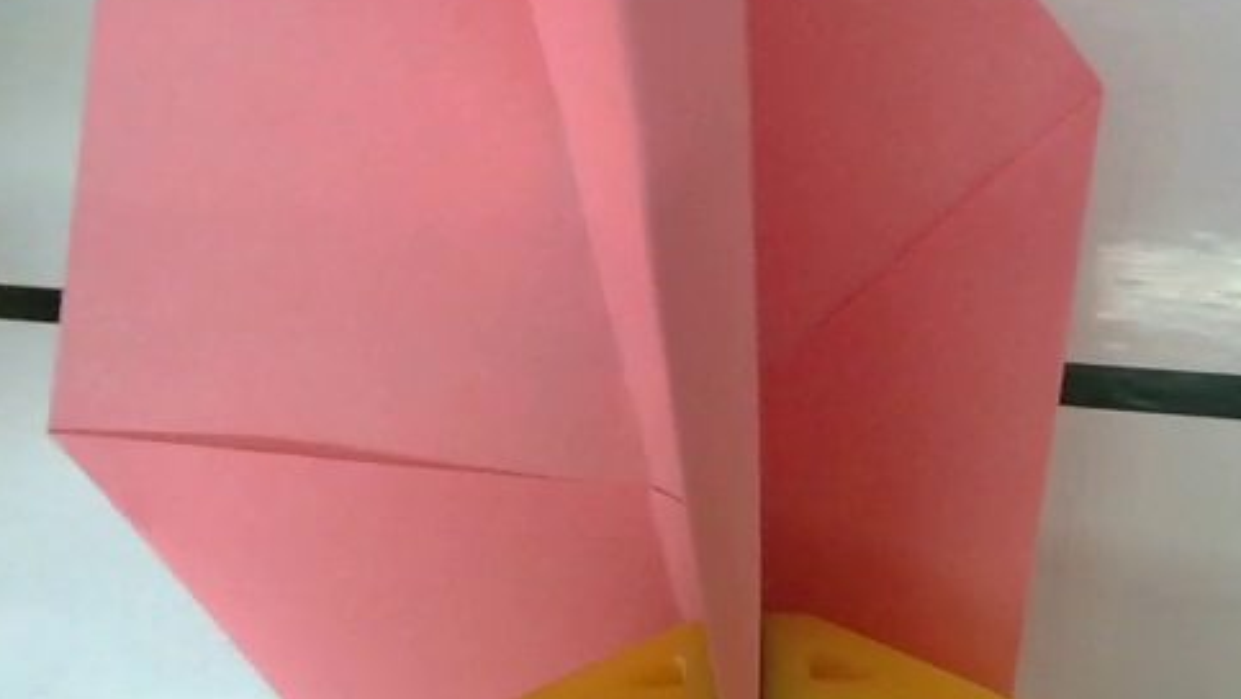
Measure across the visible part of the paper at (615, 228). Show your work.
Actual size: about 10.4 cm
Endpoints: (79, 170), (1070, 278)
Size in pixels = sqrt((1070 - 79)^2 + (278 - 170)^2) = 997 px
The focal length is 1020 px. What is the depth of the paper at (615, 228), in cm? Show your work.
Distance from the camera = focal length * actual size / size in pixels = 1020 * 10.4 / 997 = 10.6 cm
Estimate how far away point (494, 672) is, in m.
0.107
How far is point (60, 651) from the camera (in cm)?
11.7
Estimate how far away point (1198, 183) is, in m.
0.090
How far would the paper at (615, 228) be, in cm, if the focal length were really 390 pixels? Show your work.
Distance from the camera = focal length * actual size / size in pixels = 390 * 10.4 / 997 = 4.1 cm
